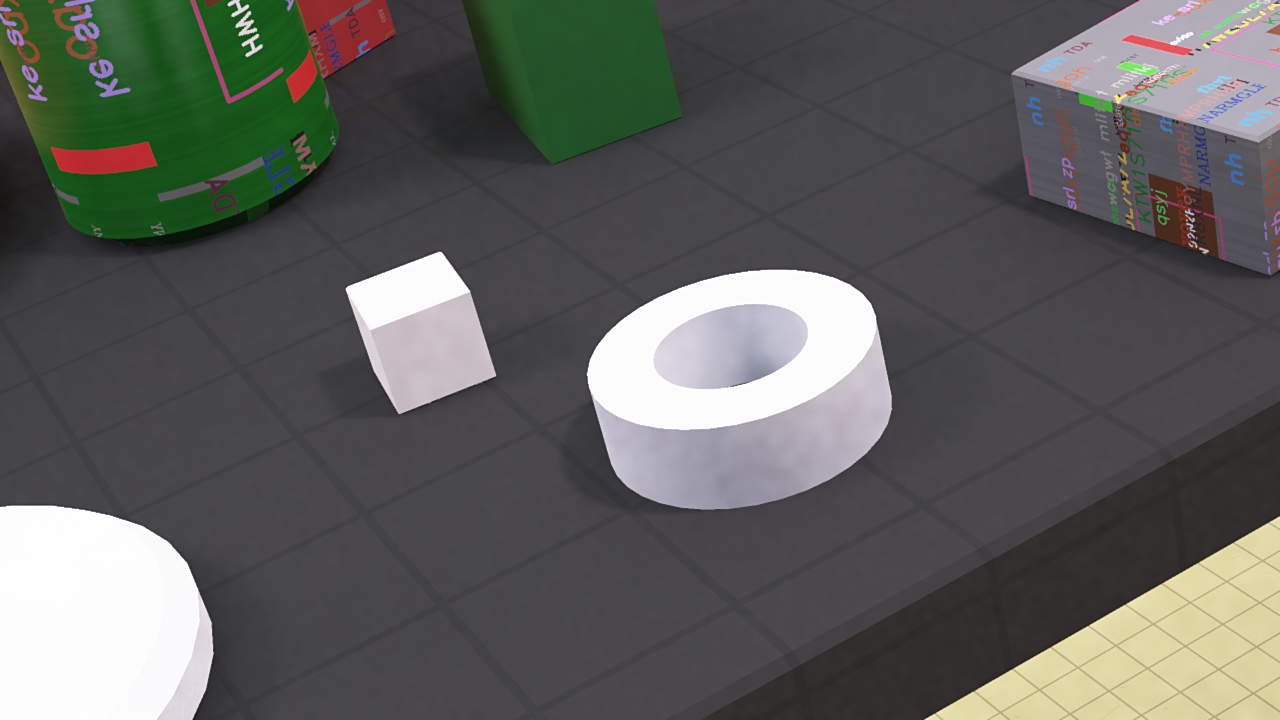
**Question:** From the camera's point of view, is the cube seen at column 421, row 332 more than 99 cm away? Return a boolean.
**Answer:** False

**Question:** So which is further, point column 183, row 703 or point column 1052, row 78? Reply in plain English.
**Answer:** Comparing point column 1052, row 78 and point column 183, row 703, the more distant object is point column 1052, row 78.

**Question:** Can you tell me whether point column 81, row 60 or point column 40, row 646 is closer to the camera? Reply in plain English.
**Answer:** Of point column 81, row 60 and point column 40, row 646, nearest the camera position is point column 40, row 646.

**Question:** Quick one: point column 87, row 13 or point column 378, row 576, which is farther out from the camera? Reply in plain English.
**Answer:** Between point column 378, row 576 and point column 87, row 13, the one lying at greater depth is point column 87, row 13.

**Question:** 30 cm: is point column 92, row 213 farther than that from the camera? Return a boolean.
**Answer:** True

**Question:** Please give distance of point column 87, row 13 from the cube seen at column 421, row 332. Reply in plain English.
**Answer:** Between point column 87, row 13 and the cube seen at column 421, row 332, the distance is 14.5 cm.

